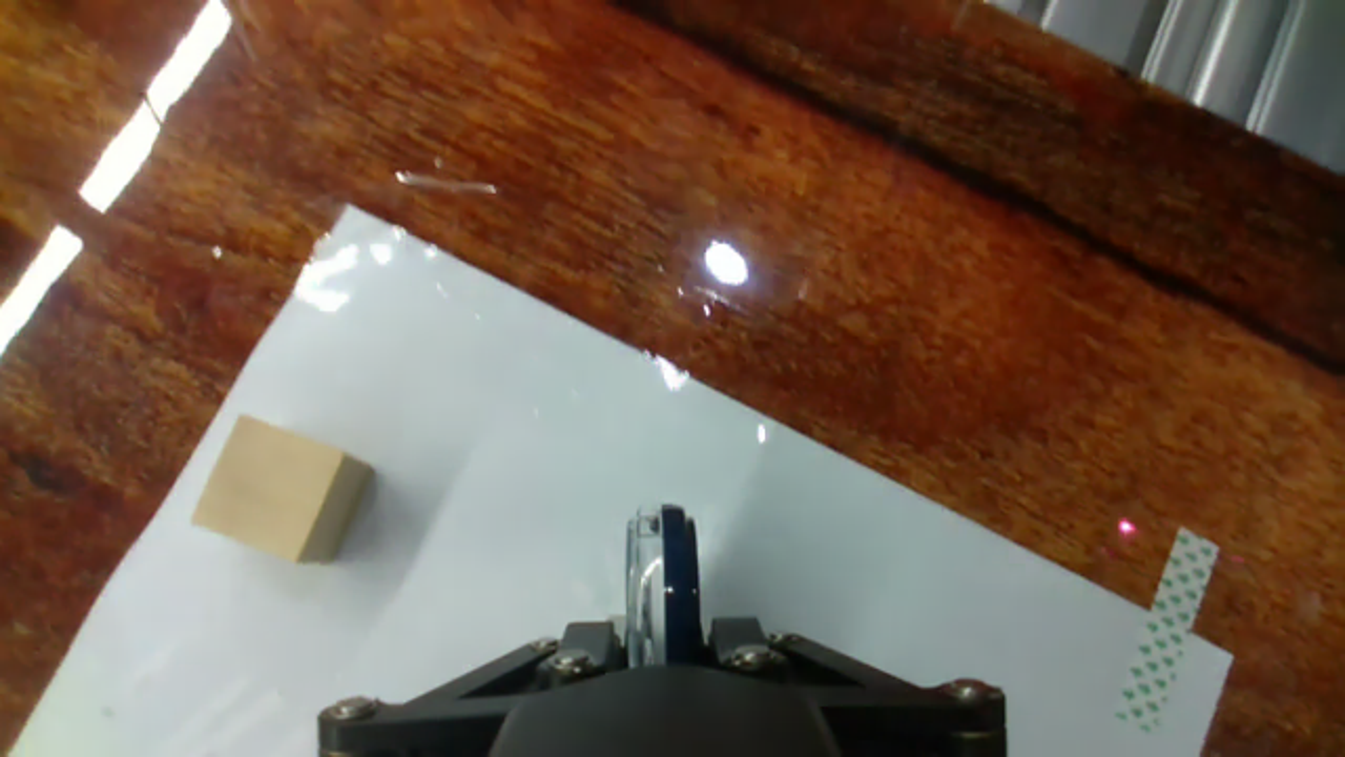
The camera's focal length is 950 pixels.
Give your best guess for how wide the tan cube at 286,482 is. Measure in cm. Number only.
3.8
